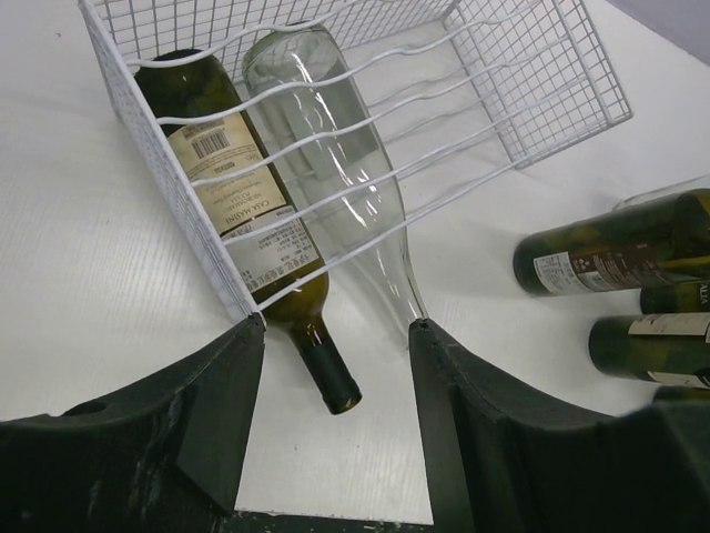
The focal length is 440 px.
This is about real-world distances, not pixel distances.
Pixel [208, 500] and pixel [518, 313] sit about 45 cm from each other.
The actual distance between pixel [296, 233] and pixel [254, 464] is close to 20 cm.
The 3D distance between pixel [305, 382] and pixel [261, 474] comes to 8 cm.
The distance between the camera and pixel [254, 464] comes out to 37 cm.
Looking through the camera, pixel [296, 233] is about 32 cm away.
